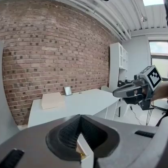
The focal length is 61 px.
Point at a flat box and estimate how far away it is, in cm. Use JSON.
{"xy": [51, 101], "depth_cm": 57.9}
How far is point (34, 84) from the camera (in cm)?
69.1
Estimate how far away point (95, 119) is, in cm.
8.9
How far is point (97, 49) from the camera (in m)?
1.223
